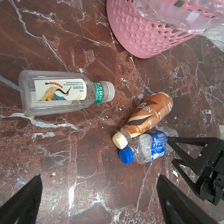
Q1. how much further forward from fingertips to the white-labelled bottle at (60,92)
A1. 11.1 cm

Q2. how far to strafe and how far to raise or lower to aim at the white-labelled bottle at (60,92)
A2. left: 5.4 cm, then up: 2.9 cm

